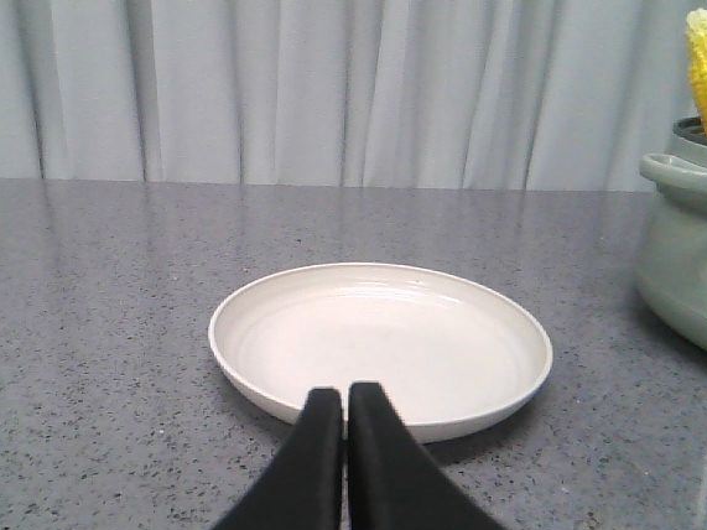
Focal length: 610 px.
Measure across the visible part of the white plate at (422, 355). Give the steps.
Actual span ≈ 18.8 cm
Edges: (210, 323), (548, 374)
Span in the image = √((548 − 210)² + (374 − 323)²) = 342 px
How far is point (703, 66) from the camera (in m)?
0.373
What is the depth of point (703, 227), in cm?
36.3
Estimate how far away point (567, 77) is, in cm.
76.0
